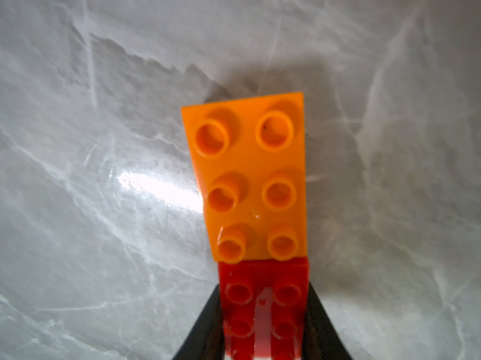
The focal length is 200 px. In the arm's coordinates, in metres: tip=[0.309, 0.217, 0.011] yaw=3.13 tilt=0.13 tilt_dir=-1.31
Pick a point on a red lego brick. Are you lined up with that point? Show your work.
Red lego brick: pixel (263, 287)
Going straight down, the gripper lands at: (256, 295)
Gap right in the picture ≈ 0.004 m
Gap up in the picture ≈ 0.023 m
Picture right, in the arm's axes = (cos(yaw), sin(yaw)) = (cos(3.13), sin(3.13)) = (-1.000, 0.012)
Picture up, in the arm's axes = (-sin(yaw), cos(yaw)) = (-0.012, -1.000)
Move = gap right × picture right + gap up × picture up = 0.004 × (-1.000, 0.012) + 0.023 × (-0.012, -1.000) = (-0.004, -0.023) m
Target = tip + move = (0.309, 0.217) + (-0.004, -0.023) = (0.305, 0.194) m
Distance to move = √((-0.004)² + (-0.023)²) = 0.023 m
Lined up (within 0.02 m)? 0.023 ≥ 0.02, so no
